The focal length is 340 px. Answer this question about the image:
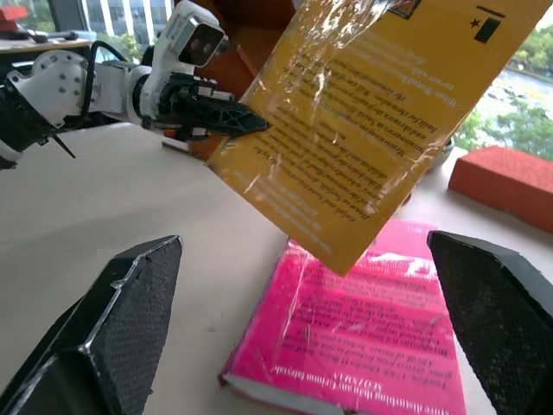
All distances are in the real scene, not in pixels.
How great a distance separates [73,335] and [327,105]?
0.776ft

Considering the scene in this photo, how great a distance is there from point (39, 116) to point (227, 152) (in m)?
0.174

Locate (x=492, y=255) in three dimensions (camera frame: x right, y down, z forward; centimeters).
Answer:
(4.7, 1.0, 7.2)

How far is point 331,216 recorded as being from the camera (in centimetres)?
25.1

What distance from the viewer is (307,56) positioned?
10.58 inches

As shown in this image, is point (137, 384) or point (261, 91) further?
point (261, 91)

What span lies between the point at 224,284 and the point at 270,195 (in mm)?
91

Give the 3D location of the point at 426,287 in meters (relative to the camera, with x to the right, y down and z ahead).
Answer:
(0.124, 0.064, 0.273)

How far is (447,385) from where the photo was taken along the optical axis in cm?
20.9

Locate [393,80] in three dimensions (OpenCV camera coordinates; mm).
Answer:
(84, -88, 234)

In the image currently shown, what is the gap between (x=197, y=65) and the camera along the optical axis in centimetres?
31.1

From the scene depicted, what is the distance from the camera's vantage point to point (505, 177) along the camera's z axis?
478 millimetres

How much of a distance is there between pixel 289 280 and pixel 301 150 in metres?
0.104

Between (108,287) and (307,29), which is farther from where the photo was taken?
(307,29)

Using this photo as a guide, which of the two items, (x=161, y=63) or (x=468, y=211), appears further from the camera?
(x=468, y=211)

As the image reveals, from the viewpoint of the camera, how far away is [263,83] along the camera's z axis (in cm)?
29.2

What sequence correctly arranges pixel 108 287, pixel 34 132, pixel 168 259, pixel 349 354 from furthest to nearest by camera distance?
pixel 34 132 > pixel 349 354 > pixel 168 259 > pixel 108 287

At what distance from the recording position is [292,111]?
273mm

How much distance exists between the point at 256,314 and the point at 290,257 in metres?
0.062

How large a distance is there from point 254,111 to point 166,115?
7.7cm

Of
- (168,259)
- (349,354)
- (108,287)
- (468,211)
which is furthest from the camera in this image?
(468,211)

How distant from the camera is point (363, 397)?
20.3cm

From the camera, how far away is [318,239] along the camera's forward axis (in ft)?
0.841
